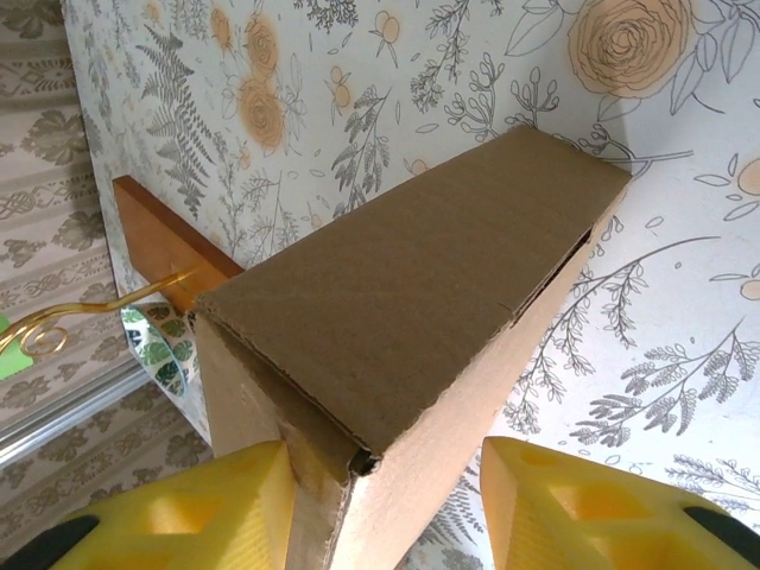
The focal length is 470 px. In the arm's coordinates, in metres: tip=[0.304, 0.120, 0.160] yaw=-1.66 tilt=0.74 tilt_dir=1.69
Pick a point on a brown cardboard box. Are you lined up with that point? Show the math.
Brown cardboard box: pixel (373, 347)
Where the gripper would land if it went straight down: (389, 461)
Error right in the image: about -0.011 m
Error up in the image: about 0.019 m
Image right, in the arm's axes = (cos(yaw), sin(yaw)) = (cos(-1.66), sin(-1.66)) = (-0.089, -0.996)
Image up, in the arm's axes = (-sin(yaw), cos(yaw)) = (0.996, -0.089)
Move = error right * image right + error up * image up = -0.011 * (-0.089, -0.996) + 0.019 * (0.996, -0.089) = (0.020, 0.009) m
New position = tip + move = (0.304, 0.120) + (0.020, 0.009) = (0.324, 0.129) m
Length of the move = sqrt(0.020^2 + 0.009^2) = 0.022 m
Lined up (within 0.02 m)? 0.022 >= 0.02, so no
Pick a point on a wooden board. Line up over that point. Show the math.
Wooden board: pixel (164, 248)
Where the gripper would land if it went straight down: (389, 461)
Error right in the image: about -0.395 m
Error up in the image: about -0.137 m (measured parallel to the ground, though from here the point appears above the landing spot)
Image right, in the arm's axes = (cos(yaw), sin(yaw)) = (cos(-1.66), sin(-1.66)) = (-0.089, -0.996)
Image up, in the arm's axes = (-sin(yaw), cos(yaw)) = (0.996, -0.089)
Move = error right * image right + error up * image up = -0.395 * (-0.089, -0.996) + (-0.137) * (0.996, -0.089) = (-0.101, 0.406) m
New position = tip + move = (0.304, 0.120) + (-0.101, 0.406) = (0.203, 0.526) m
Length of the move = sqrt((-0.101)^2 + 0.406^2) = 0.418 m
Lined up to begin with (within 0.02 m)? 0.418 >= 0.02, so no
